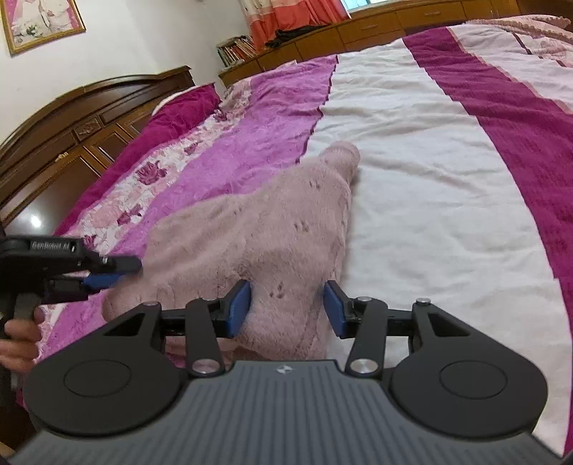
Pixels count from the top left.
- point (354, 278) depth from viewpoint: 191 millimeters
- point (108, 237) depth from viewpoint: 563 millimeters
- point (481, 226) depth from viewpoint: 171 millimeters
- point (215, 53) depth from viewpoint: 2257 millimeters
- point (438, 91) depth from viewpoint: 417 millimeters
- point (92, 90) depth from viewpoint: 1046 millimeters
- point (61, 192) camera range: 829 millimeters
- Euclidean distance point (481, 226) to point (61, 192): 1288 millimeters
